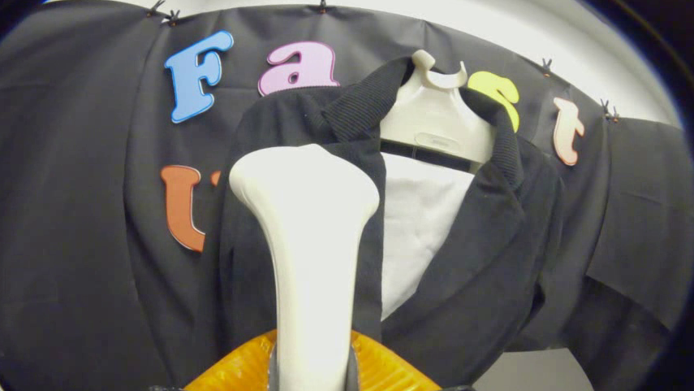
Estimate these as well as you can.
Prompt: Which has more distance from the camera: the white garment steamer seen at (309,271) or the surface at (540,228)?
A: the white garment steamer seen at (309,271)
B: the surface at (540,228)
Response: B

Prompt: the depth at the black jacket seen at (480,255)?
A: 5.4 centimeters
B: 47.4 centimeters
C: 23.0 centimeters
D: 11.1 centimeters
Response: C

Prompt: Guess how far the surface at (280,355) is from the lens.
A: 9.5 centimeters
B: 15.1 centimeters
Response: A

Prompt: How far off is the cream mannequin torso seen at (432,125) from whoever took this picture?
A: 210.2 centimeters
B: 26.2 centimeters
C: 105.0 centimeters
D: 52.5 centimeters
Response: B

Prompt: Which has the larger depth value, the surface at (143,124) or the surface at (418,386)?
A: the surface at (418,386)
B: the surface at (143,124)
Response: B

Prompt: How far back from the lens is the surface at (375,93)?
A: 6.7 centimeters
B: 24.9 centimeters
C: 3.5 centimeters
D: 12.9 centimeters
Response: B

